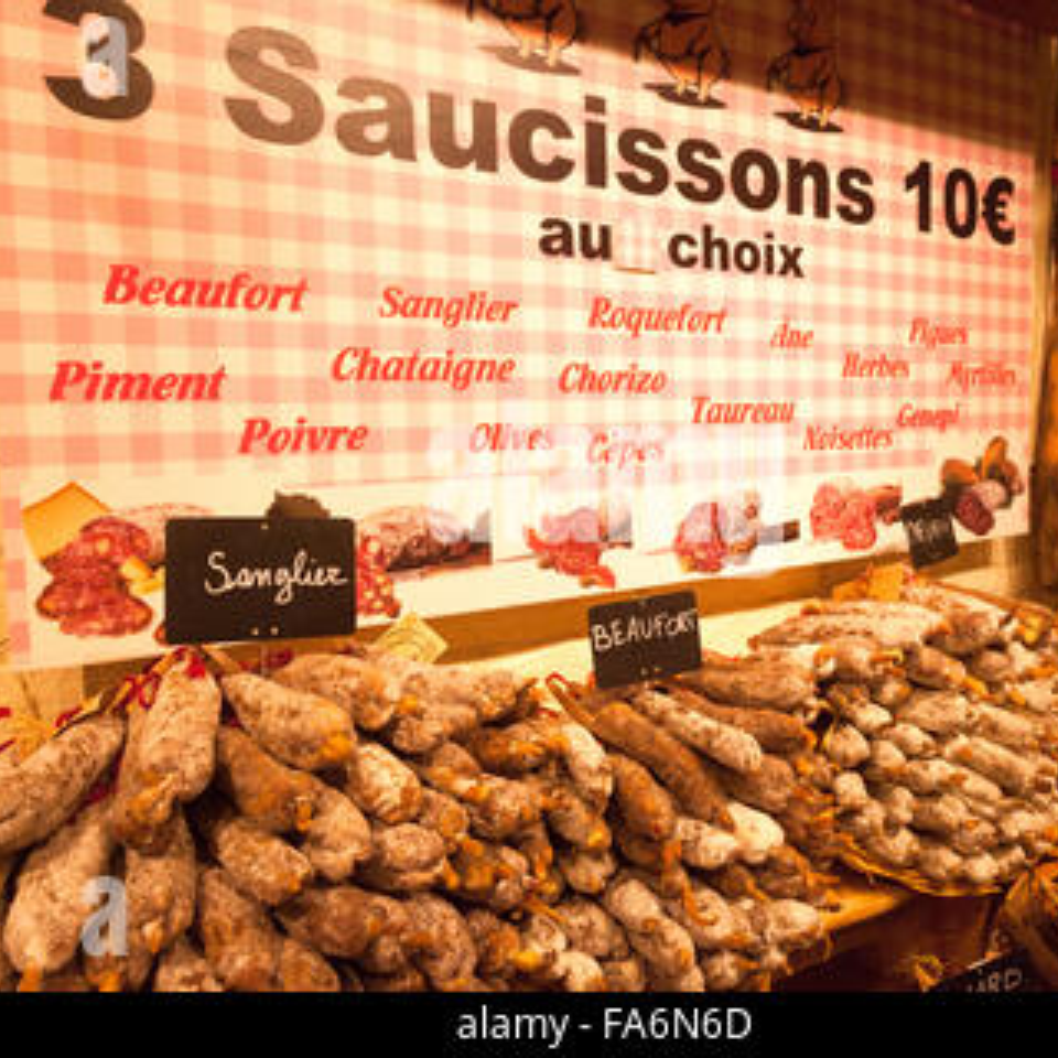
Q: Test: the sausage with white mold coating seen at column 57, row 897 width greater than 9 cm?
(A) No
(B) Yes
A: (A) No
Q: Determine the length of the paper label tag seen at column 259, row 580.
(A) 16.4 cm
(B) 30.8 cm
A: (A) 16.4 cm
